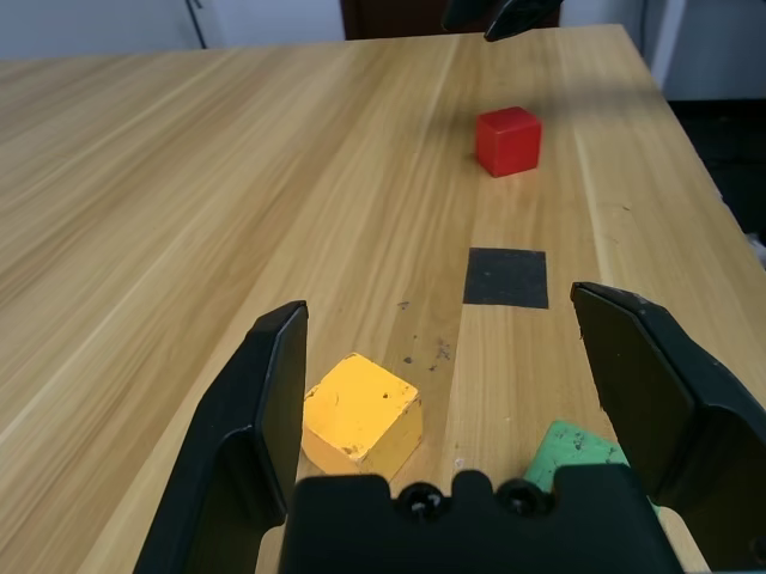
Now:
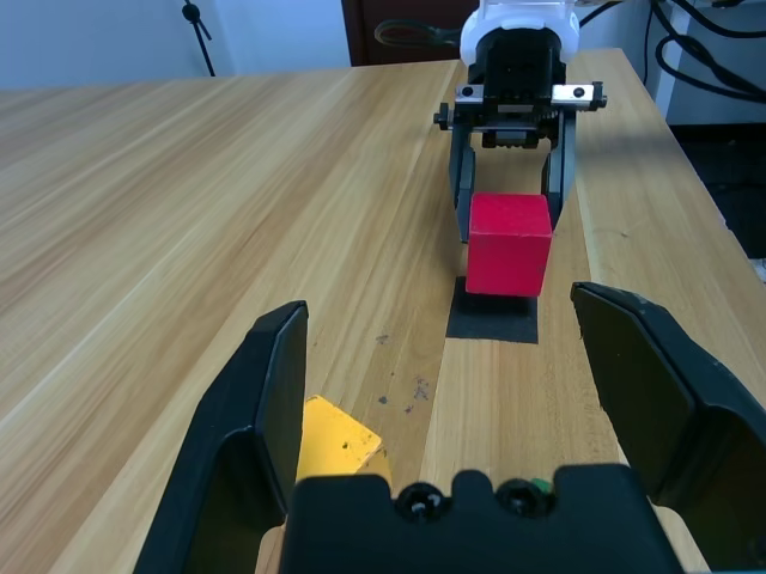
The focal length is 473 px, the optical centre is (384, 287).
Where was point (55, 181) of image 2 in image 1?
[64, 154]
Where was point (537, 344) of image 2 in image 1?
[548, 309]
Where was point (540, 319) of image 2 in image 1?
[549, 287]
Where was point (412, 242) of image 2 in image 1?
[425, 215]
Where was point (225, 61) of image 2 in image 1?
[216, 32]
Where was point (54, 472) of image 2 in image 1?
[105, 427]
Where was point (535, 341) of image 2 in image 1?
[546, 306]
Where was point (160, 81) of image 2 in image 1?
[158, 53]
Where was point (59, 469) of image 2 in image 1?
[109, 424]
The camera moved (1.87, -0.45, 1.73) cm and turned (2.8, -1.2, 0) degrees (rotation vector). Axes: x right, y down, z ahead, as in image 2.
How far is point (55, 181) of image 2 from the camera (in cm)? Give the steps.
Same point in image 1: (64, 154)
Lens distortion: small
With the camera's turn undone = (64, 154) rotated by (-2.8, 1.2, 0) degrees = (82, 180)
Shift in x = 82 - 55 = 27 px
Pixels from centre = 82 - 384 = -302 px
Depth = (focal length * move right - pixels from centre * move ahead) / shift = (473 * 1.87 - (-302) * 1.73) / 27 = (884.51 - (-522.46)) / 27 = 1406.97 / 27 = 52.1 cm
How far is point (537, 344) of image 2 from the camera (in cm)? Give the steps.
Same point in image 1: (548, 309)
Lens distortion: small
With the camera's turn undone = (548, 309) rotated by (-2.8, 1.2, 0) degrees = (560, 332)
Shift in x = 560 - 537 = 23 px
Pixels from centre = 560 - 384 = 176 px
Depth = (focal length * move right - pixels from centre * move ahead) / shift = (473 * 1.87 - 176 * 1.73) / 23 = (884.51 - 304.48) / 23 = 580.03 / 23 = 25.2 cm
